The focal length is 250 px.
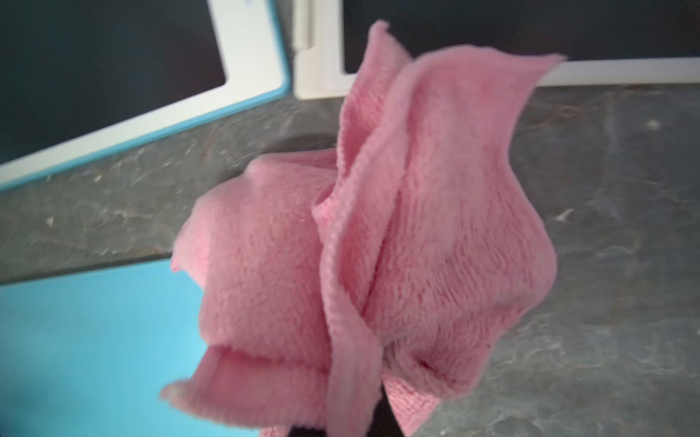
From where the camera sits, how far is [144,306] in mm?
141

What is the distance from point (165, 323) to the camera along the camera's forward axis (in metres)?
0.140

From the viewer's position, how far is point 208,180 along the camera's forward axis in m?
0.131

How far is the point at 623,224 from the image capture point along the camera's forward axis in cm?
10.7

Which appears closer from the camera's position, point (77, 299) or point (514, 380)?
point (514, 380)

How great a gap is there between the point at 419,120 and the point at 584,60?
0.085 m

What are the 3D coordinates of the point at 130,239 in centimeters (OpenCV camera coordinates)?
(-12.3, 1.3, 14.0)

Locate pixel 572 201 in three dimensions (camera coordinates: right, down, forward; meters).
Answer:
(0.101, -0.006, 0.109)

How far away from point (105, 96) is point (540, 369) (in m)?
0.258

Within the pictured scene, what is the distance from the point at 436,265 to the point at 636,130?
0.106m

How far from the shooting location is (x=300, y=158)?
0.119 metres

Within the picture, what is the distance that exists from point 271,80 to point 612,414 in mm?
218

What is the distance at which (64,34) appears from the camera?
0.133 meters

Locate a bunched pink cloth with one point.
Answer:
(378,227)

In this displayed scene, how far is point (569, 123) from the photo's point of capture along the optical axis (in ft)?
0.351

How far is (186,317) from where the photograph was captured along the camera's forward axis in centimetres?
13.8

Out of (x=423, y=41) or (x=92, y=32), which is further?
(x=92, y=32)

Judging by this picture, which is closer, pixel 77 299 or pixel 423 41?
pixel 423 41
